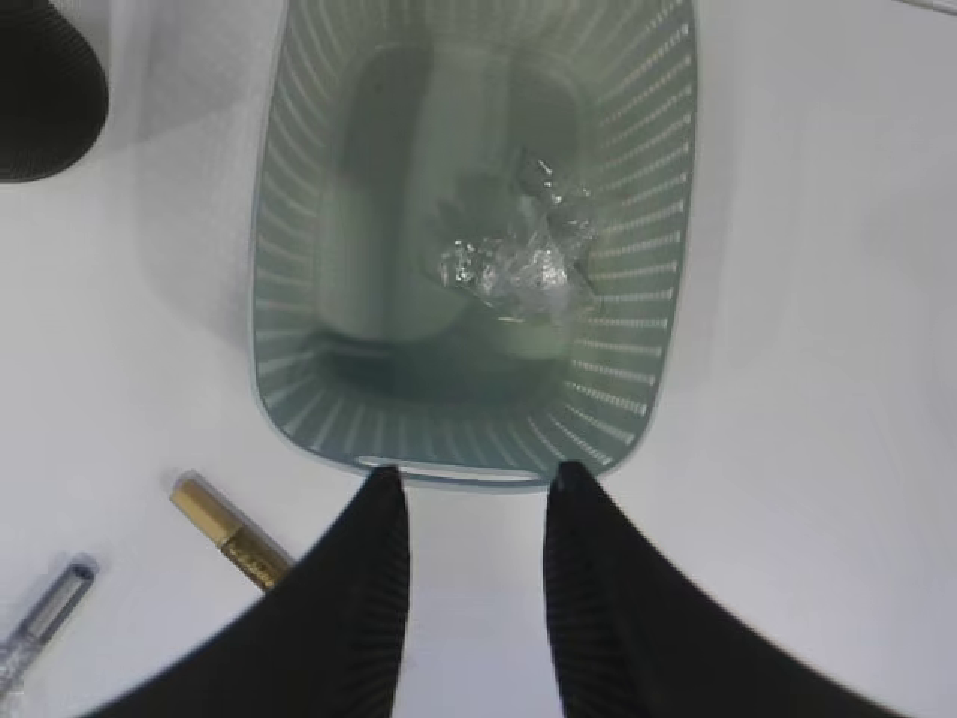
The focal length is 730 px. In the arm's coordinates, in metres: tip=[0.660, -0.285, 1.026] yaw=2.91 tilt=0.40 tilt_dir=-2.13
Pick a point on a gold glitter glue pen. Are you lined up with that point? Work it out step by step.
Gold glitter glue pen: at (244, 545)
Going straight down, the gripper lands at: (401, 361)
Gap right in the picture ≈ -0.072 m
Gap up in the picture ≈ -0.080 m
Picture right, in the arm's axes = (cos(yaw), sin(yaw)) = (cos(2.91), sin(2.91)) = (-0.973, 0.230)
Picture up, in the arm's axes = (-sin(yaw), cos(yaw)) = (-0.230, -0.973)
Move = gap right * picture right + gap up * picture up = -0.072 * (-0.973, 0.230) + (-0.080) * (-0.230, -0.973) = (0.088, 0.061) m
Goal = tip + move = (0.660, -0.285) + (0.088, 0.061) = (0.748, -0.224) m
Distance to move = sqrt(0.088^2 + 0.061^2) = 0.107 m
Lined up (within 0.02 m)? 0.107 >= 0.02, so no
